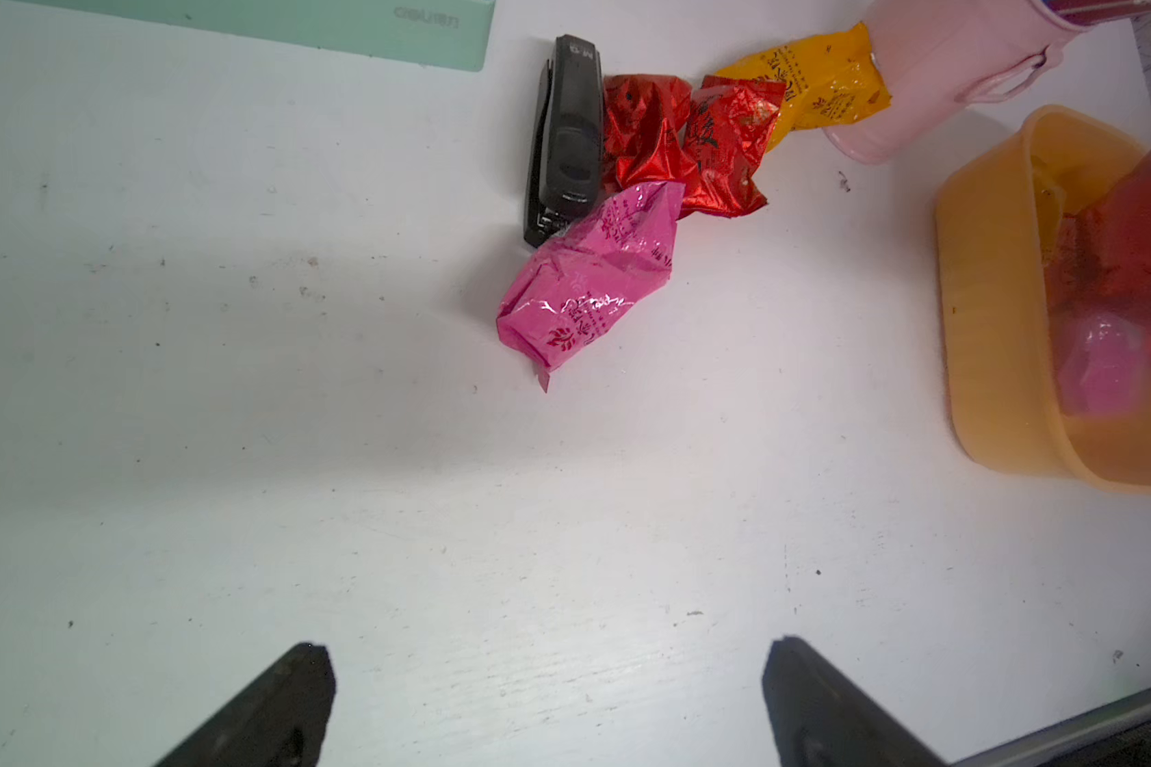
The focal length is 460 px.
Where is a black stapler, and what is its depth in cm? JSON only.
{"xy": [566, 142], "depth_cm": 23.0}
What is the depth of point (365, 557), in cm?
21.7
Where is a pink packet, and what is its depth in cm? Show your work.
Pixel: (598, 267)
Edges: (509, 347), (683, 194)
Apparent size = sqrt((683 - 509)^2 + (347 - 194)^2) = 232 px
Actual size ≈ 11.9 cm
Depth = focal length * actual size / apparent size = 460 * 11.9 / 232 = 23.6 cm
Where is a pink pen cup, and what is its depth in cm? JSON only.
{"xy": [963, 51], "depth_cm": 26.4}
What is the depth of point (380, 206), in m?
0.240
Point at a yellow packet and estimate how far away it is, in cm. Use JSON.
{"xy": [826, 68], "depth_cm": 28.2}
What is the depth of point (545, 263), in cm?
21.4
